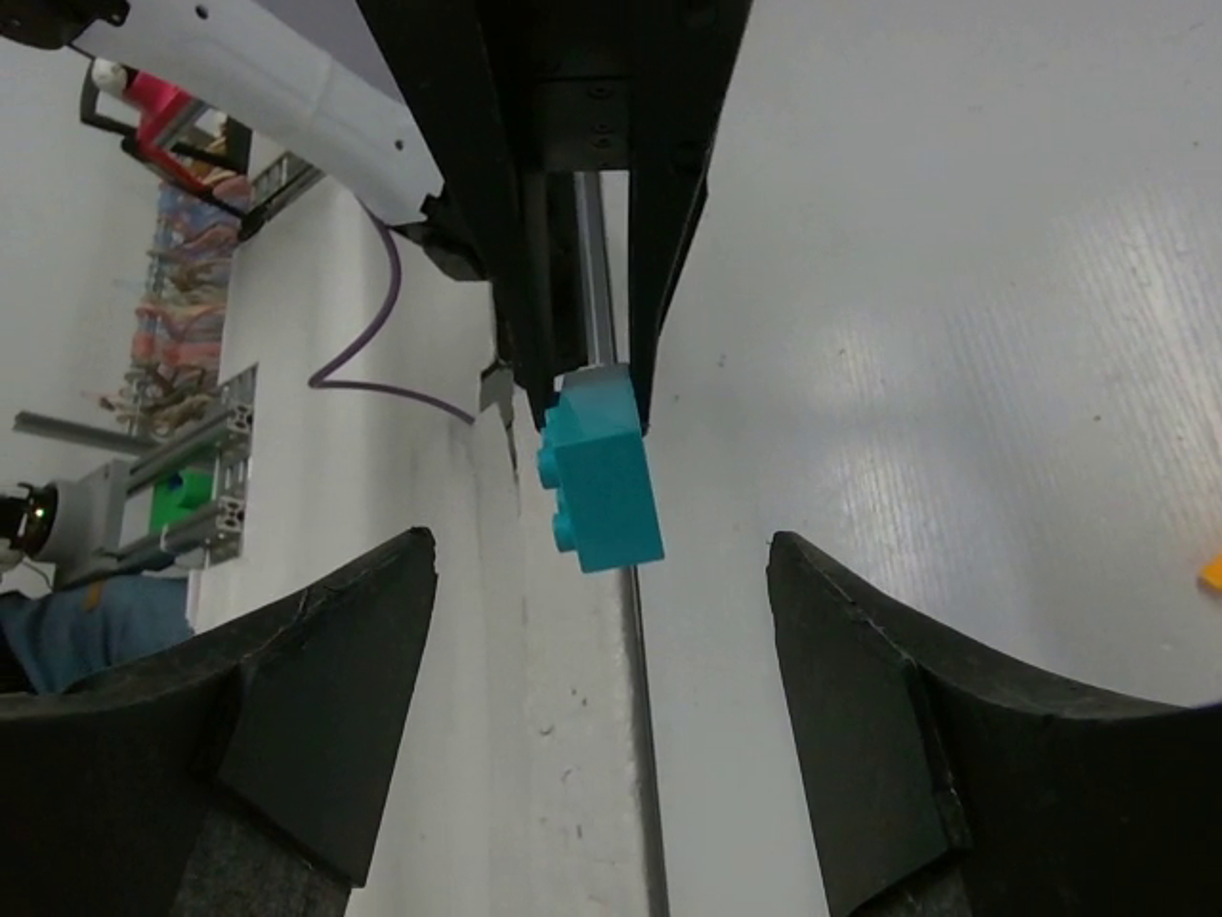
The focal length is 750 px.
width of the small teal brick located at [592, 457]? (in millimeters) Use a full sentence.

The estimated width of the small teal brick located at [592, 457] is 23 mm.

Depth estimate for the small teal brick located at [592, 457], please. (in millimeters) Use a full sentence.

The camera is separated from the small teal brick located at [592, 457] by 159 mm.

